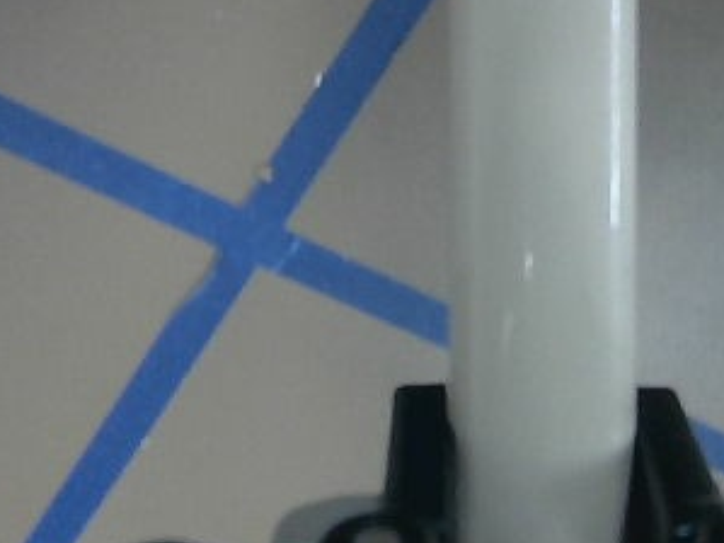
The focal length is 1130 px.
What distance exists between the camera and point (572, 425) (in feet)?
0.433

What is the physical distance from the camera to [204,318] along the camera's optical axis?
24.9 cm

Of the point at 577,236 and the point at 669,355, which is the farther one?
the point at 669,355

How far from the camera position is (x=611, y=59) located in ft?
0.415

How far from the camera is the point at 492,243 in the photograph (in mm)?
131

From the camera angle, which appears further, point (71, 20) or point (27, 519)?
point (27, 519)

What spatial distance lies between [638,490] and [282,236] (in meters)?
0.118

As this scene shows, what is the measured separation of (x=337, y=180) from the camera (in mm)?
235

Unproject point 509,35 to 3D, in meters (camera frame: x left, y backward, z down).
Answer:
(-0.017, -0.126, -0.027)

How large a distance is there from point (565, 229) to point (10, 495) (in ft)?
0.587

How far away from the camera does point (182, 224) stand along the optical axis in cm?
23.7

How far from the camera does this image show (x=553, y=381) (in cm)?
13.1

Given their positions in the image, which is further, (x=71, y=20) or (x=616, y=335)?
(x=71, y=20)

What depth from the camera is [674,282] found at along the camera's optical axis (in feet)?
0.841

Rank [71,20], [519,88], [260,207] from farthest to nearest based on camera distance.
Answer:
[260,207] → [71,20] → [519,88]

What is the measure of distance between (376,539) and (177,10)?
0.129 m

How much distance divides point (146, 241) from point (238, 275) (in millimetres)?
20

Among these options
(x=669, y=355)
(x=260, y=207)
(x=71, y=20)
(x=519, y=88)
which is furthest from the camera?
(x=669, y=355)

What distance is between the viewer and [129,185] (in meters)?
0.231

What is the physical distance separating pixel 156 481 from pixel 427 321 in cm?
7.3

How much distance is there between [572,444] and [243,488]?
0.153 m

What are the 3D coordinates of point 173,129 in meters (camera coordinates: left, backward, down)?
(0.037, -0.226, -0.028)

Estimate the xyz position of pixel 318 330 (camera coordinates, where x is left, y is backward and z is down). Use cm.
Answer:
(0.9, -25.3, 1.3)
